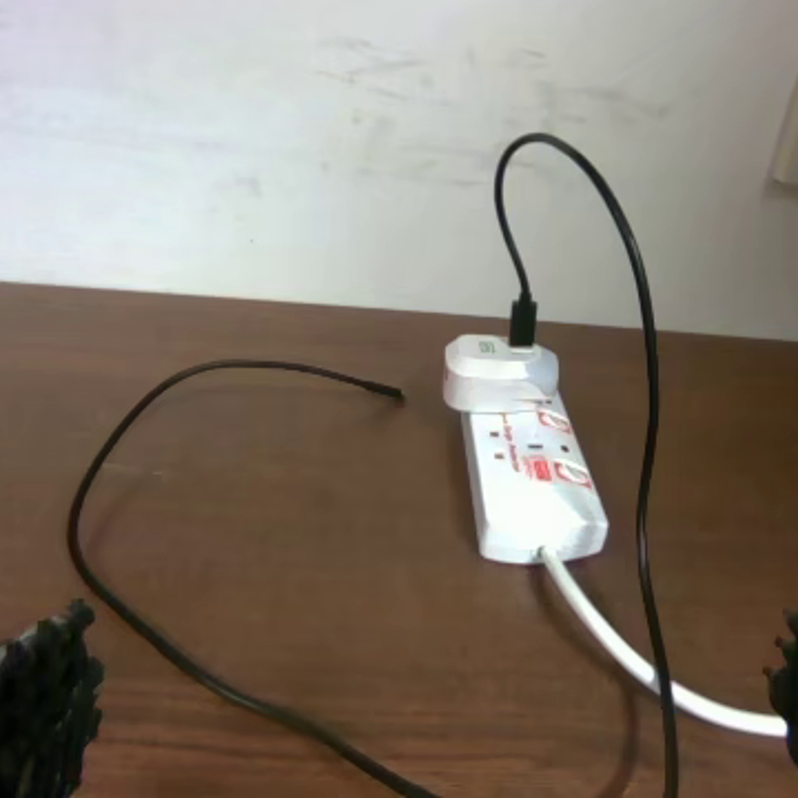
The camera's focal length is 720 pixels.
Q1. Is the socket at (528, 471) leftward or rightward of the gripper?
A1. right

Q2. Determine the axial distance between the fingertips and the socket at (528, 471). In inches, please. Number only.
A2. 10.4

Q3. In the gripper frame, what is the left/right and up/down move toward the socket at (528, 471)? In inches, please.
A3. right by 1.8, down by 4.9

